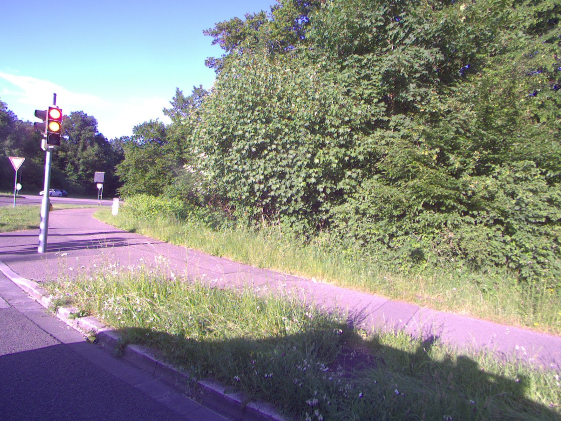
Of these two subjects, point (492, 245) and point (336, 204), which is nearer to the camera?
point (492, 245)

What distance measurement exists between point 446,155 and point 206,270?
6.20m

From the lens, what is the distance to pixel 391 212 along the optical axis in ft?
27.5

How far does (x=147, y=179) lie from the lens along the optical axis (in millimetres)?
26816

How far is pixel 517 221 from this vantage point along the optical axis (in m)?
6.96

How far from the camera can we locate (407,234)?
913 cm

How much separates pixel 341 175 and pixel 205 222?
4.98 m

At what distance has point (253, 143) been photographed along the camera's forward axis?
9.61m

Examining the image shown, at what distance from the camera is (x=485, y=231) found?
7491mm

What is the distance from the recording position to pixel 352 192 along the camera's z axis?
950cm

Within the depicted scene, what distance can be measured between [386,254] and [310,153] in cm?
332

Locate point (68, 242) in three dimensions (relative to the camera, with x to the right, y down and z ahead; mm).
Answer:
(-5947, 861, 9366)

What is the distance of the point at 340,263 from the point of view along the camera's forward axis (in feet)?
28.8

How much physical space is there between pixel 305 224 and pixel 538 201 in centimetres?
598

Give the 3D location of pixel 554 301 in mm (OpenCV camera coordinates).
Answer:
(4997, 1598, 6584)

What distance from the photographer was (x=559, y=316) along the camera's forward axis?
19.7 ft

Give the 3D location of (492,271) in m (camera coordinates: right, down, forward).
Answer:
(4.40, 1.23, 7.44)

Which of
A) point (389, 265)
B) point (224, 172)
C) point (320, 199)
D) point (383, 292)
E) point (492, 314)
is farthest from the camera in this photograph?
point (224, 172)

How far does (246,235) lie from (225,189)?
239 centimetres

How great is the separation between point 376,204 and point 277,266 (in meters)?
3.06

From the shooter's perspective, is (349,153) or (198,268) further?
(349,153)

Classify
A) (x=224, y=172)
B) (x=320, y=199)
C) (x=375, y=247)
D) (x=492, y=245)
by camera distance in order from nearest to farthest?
(x=492, y=245), (x=375, y=247), (x=320, y=199), (x=224, y=172)

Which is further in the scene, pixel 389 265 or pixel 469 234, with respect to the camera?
pixel 389 265
